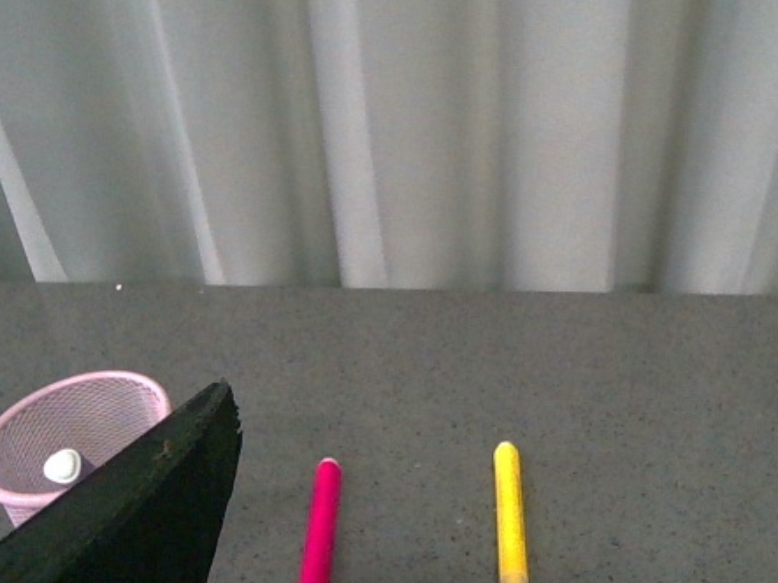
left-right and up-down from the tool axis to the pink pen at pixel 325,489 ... left: 9.1 cm, down: 27.8 cm
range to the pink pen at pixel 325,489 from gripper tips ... 37.1 cm
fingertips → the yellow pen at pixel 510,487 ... 35.3 cm
